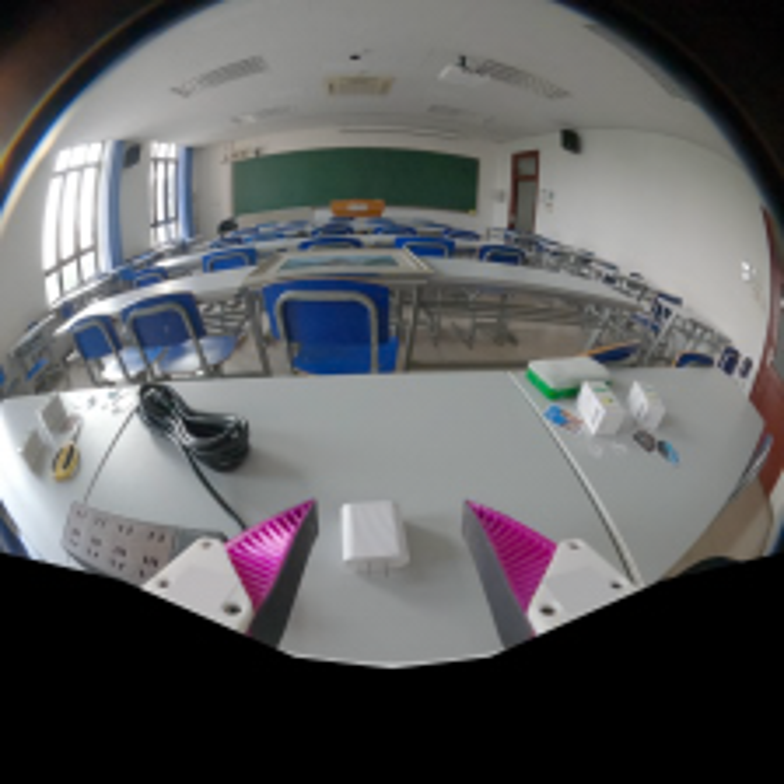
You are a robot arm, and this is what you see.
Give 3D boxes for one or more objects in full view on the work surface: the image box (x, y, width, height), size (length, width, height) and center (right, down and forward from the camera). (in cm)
1. white power adapter: [340, 500, 70, 70], [5.4, 4.9, 2.8], [-1.5, 11.7, 22.5] cm

